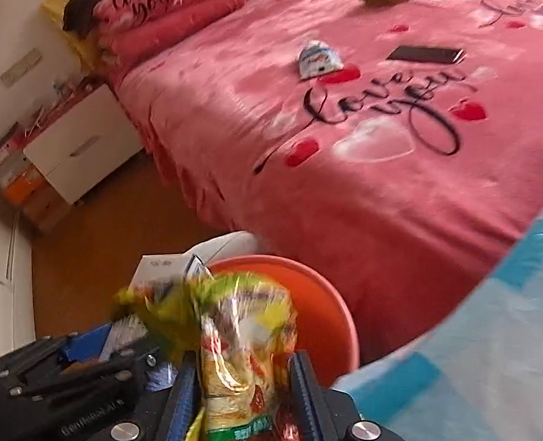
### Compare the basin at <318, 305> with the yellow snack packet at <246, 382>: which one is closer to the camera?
The yellow snack packet

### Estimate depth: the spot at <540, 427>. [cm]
~10.5 cm

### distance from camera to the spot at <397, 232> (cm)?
~32.8 cm

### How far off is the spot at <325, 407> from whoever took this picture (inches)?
~3.2 in

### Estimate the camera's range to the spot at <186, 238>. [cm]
~123.1 cm

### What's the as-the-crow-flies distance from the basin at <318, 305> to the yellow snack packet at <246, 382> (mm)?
~206 mm

